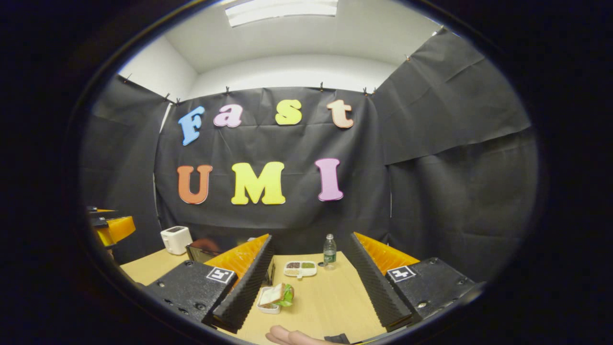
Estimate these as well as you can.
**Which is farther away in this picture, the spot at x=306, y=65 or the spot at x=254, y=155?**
It's the spot at x=306, y=65.

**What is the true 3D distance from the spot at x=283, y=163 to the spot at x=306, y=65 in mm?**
About 1337 mm.

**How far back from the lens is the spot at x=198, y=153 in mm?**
Around 980 mm.

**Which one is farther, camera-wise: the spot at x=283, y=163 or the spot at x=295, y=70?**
The spot at x=295, y=70 is farther.

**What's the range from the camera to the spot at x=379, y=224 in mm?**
About 1060 mm from the camera.

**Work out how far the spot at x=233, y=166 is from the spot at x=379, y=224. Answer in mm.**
Roughly 1208 mm in a straight line.

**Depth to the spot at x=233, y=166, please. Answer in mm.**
Maybe 1027 mm.

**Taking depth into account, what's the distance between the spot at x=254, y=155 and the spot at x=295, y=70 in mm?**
Estimated: 1170 mm.

